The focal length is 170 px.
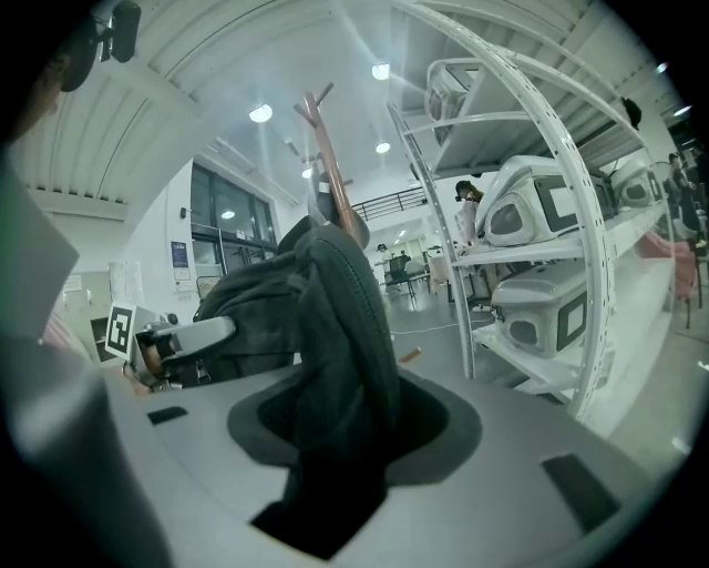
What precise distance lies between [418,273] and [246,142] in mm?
5354

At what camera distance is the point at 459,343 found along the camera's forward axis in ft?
4.193

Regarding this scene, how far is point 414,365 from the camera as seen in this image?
46.62 inches

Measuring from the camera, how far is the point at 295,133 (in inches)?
131.37

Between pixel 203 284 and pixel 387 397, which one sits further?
pixel 203 284

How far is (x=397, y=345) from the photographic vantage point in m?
1.603

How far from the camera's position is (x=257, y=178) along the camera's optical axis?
440.0 cm

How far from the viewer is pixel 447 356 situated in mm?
1159

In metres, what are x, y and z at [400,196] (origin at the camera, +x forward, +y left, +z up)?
(5.468, -1.680, 2.986)

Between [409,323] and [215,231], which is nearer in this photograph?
[409,323]

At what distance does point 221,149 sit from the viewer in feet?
9.366

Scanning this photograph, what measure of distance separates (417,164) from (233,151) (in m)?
5.047

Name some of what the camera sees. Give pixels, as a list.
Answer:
- padded shoulder strap (352,323)

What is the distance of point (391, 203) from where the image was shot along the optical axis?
554.3cm

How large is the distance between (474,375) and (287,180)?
640.3 cm

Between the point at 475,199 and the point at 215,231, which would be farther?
the point at 215,231

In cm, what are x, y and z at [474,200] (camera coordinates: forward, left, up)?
(146.1, -130.5, 86.5)

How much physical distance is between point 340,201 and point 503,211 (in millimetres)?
455
